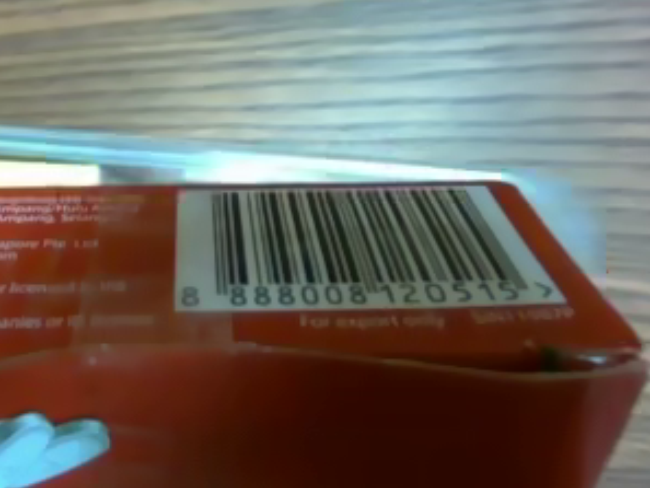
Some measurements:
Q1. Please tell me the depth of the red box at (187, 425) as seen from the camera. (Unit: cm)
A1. 5.3

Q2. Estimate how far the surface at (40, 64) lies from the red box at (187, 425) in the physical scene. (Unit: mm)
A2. 293

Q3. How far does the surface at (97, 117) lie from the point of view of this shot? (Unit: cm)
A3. 30.4

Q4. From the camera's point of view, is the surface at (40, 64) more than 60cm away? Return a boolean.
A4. False

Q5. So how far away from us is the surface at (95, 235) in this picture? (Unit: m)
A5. 0.064

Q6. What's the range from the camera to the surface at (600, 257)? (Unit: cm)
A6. 30.3

